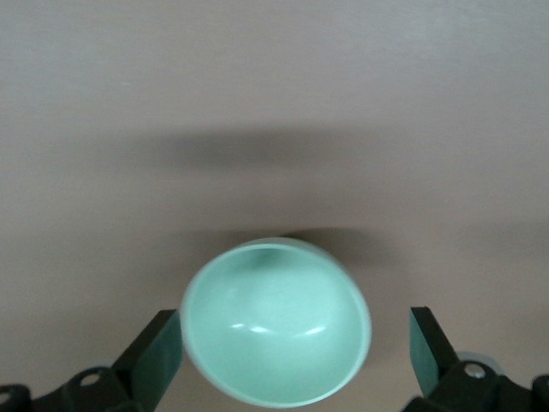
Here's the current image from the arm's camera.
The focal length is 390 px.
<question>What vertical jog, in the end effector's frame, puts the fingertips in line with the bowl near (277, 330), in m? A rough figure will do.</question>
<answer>Down 0.09 metres.</answer>
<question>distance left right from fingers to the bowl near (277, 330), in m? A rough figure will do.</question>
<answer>Left 0.03 metres.</answer>
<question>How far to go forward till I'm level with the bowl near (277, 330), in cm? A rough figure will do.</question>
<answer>16 centimetres.</answer>
